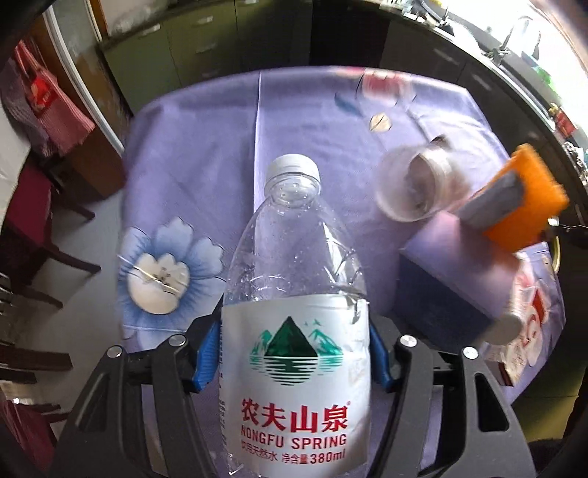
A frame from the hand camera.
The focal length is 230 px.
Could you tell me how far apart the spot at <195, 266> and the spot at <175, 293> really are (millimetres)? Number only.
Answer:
30
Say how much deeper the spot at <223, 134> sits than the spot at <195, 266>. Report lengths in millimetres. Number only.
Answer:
58
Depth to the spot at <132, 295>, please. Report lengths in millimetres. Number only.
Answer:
167
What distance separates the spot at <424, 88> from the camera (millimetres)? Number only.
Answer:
299
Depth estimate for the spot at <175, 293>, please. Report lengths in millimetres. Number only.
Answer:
173
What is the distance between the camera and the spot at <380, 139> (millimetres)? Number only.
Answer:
246
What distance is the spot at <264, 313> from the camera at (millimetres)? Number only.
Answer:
69
